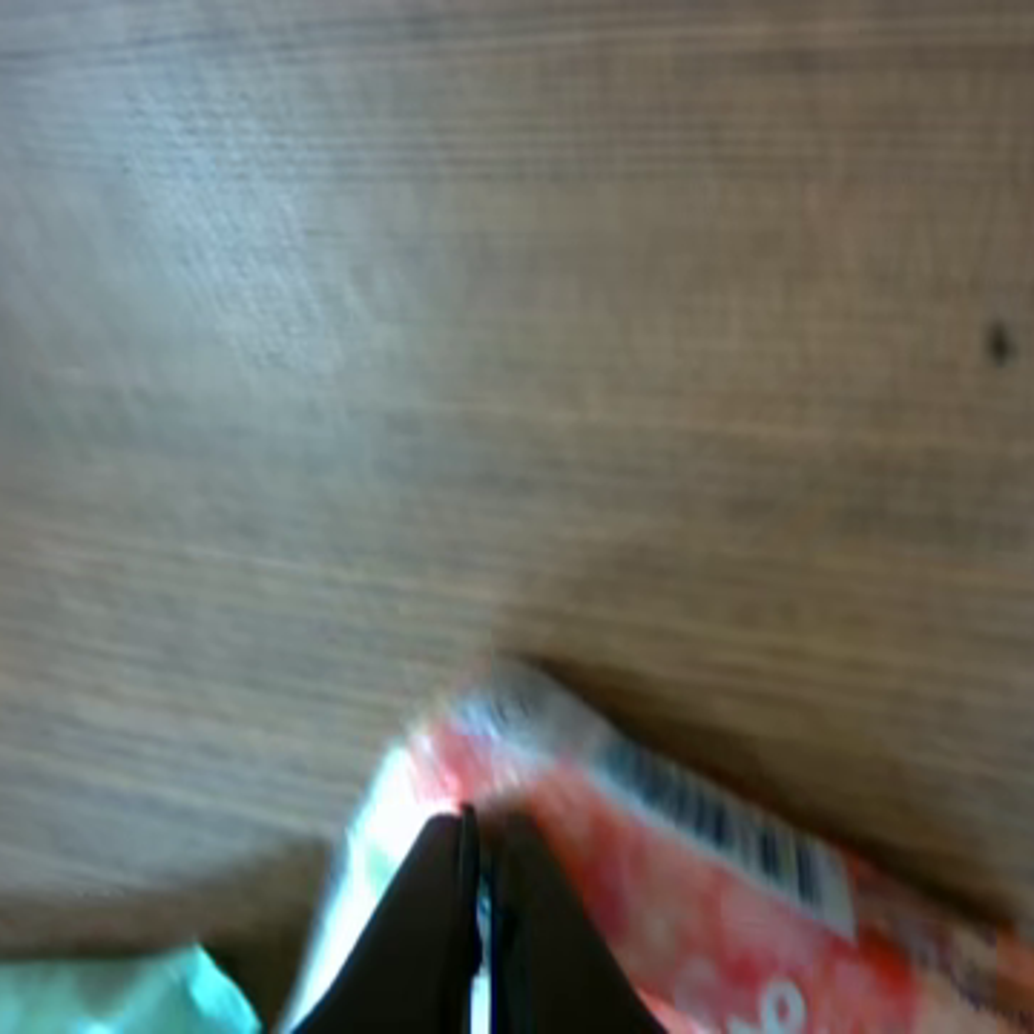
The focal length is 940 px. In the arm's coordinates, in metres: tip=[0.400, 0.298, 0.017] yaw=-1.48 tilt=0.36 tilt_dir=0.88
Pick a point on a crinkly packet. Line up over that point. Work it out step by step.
Crinkly packet: pixel (768, 937)
Spot straight below the gripper: (513, 792)
Gap right in the image ≈ 0.029 m
Gap up in the image ≈ -0.011 m
Image right, in the arm's axes = (cos(yaw), sin(yaw)) = (cos(-1.48), sin(-1.48)) = (0.091, -0.996)
Image up, in the arm's axes = (-sin(yaw), cos(yaw)) = (0.996, 0.091)
Move = gap right · image right + gap up · image up = 0.029 · (0.091, -0.996) + (-0.011) · (0.996, 0.091) = (-0.008, -0.030) m
New position = tip + move = (0.400, 0.298) + (-0.008, -0.030) = (0.392, 0.268) m
Distance to move = √((-0.008)² + (-0.030)²) = 0.031 m
Lined up already (within 0.02 m)? 0.031 ≥ 0.02, so no
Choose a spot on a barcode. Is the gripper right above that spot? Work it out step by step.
Barcode: pixel (742, 834)
Spot straight below the gripper: (513, 792)
Gap right in the image ≈ 0.026 m
Gap up in the image ≈ -0.003 m
Image right, in the arm's axes = (cos(yaw), sin(yaw)) = (cos(-1.48), sin(-1.48)) = (0.091, -0.996)
Image up, in the arm's axes = (-sin(yaw), cos(yaw)) = (0.996, 0.091)
Move = gap right · image right + gap up · image up = 0.026 · (0.091, -0.996) + (-0.003) · (0.996, 0.091) = (-0.001, -0.026) m
New position = tip + move = (0.400, 0.298) + (-0.001, -0.026) = (0.399, 0.272) m
Distance to move = √((-0.001)² + (-0.026)²) = 0.026 m
Lined up (within 0.02 m)? 0.026 ≥ 0.02, so no
